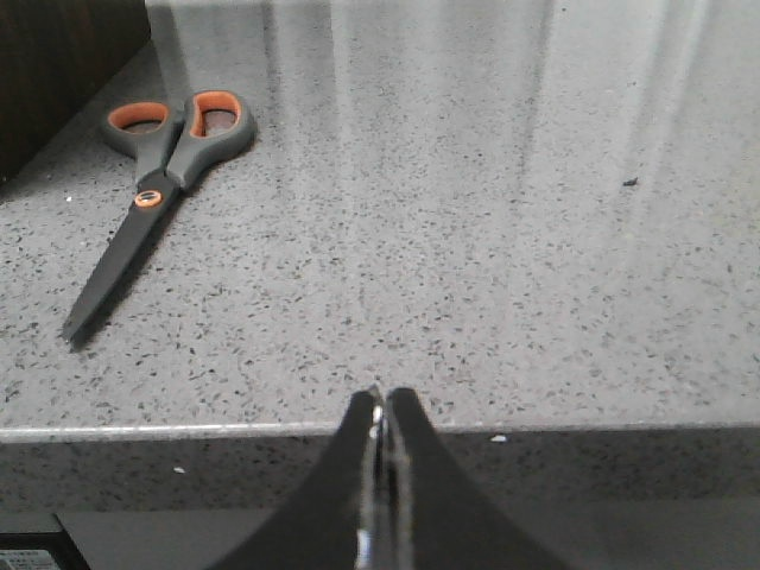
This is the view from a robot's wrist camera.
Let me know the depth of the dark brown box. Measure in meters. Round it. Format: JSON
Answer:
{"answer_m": 0.32}
